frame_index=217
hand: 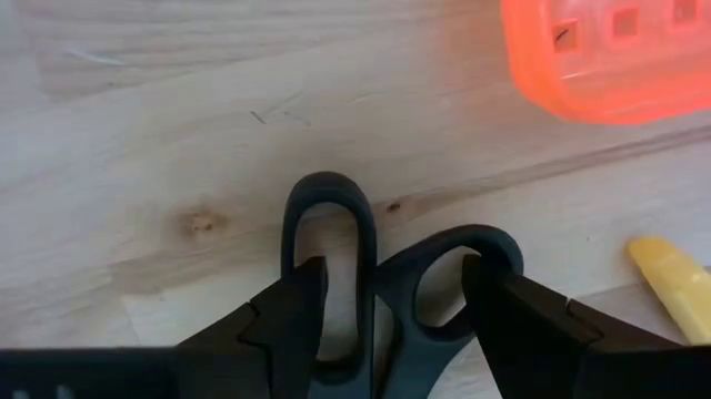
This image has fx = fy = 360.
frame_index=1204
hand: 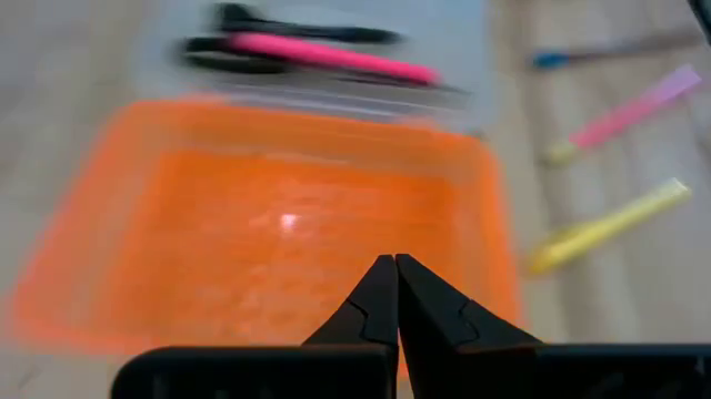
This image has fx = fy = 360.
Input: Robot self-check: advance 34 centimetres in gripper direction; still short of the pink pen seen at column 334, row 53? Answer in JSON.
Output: {"answer": false}
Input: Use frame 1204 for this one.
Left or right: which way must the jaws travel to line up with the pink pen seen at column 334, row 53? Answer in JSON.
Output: {"answer": "left"}
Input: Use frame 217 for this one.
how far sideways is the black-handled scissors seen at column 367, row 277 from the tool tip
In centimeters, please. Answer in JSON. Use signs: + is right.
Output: {"right_cm": -0.8}
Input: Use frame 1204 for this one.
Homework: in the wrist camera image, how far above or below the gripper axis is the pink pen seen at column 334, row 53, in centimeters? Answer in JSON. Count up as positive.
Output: {"up_cm": 6.8}
